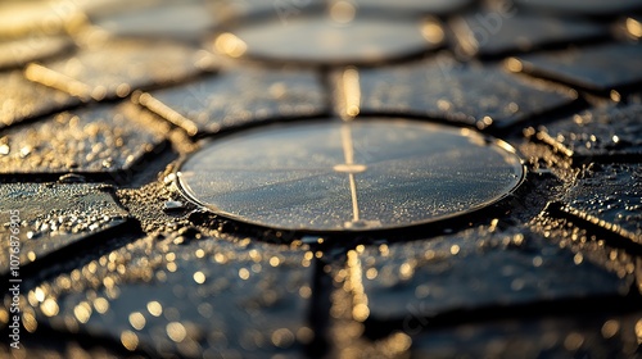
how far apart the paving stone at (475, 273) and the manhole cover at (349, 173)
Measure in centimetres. 19.8 cm
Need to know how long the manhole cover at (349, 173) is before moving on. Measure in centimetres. 30.4 cm
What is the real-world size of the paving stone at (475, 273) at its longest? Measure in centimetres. 20.0 cm
